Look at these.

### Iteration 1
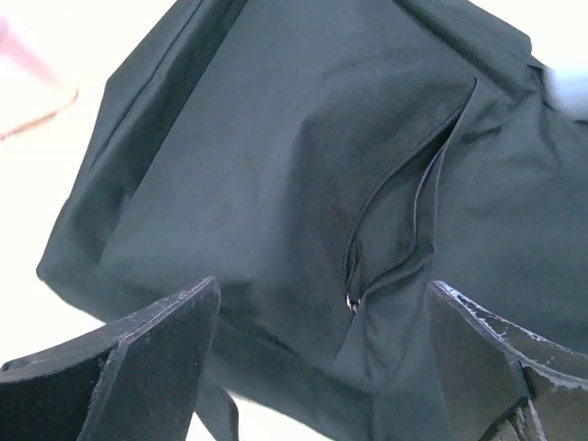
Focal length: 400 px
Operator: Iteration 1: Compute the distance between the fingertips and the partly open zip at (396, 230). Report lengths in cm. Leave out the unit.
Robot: 15.3

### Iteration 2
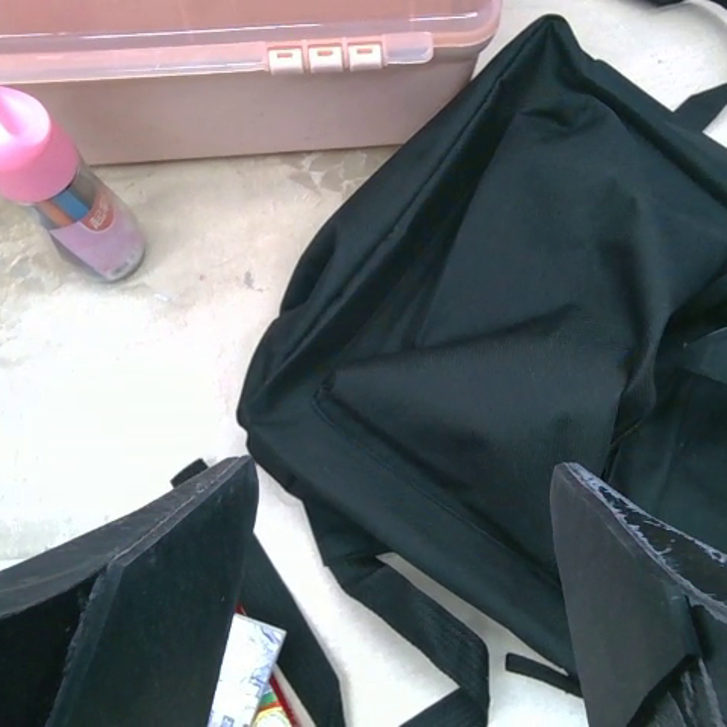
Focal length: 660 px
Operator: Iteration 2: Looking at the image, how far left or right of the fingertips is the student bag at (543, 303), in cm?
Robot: right 6.2
